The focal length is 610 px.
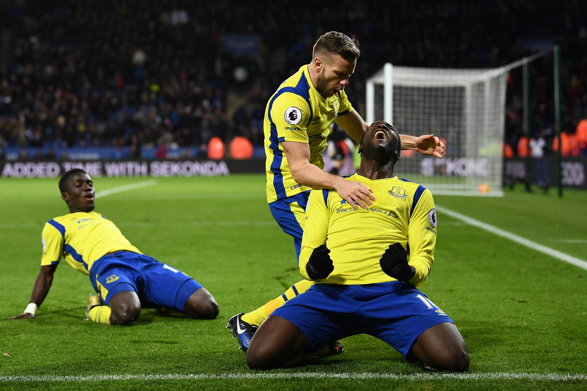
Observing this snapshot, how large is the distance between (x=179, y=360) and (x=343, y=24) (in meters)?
31.0

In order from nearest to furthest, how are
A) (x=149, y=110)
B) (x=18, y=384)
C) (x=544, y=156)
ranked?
(x=18, y=384) → (x=544, y=156) → (x=149, y=110)

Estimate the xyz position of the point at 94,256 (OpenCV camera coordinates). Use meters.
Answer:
(-1.47, 0.45, 4.55)

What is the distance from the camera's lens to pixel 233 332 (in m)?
3.54

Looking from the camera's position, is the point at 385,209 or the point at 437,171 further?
the point at 437,171

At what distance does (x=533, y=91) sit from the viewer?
27891mm

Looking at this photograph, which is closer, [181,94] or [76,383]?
[76,383]

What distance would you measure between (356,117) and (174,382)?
208 cm

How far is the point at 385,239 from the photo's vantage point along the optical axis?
3.16 meters

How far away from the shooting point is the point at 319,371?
3119 mm

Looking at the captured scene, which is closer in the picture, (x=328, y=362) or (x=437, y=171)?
(x=328, y=362)

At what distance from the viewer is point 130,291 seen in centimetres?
428

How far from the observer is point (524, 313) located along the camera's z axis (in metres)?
4.41

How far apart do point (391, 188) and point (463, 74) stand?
44.6ft

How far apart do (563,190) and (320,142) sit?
14.9 meters

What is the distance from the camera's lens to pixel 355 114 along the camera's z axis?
4105mm

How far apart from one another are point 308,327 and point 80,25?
34.3 meters

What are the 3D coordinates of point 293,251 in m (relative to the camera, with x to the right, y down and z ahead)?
(0.00, 0.68, 7.43)

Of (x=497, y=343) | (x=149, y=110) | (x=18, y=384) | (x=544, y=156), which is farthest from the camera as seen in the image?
(x=149, y=110)

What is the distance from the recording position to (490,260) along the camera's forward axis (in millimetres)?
6707

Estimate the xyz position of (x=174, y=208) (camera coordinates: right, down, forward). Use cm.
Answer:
(-244, 26, 1258)

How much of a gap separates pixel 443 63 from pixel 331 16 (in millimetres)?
6737

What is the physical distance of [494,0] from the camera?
3284cm
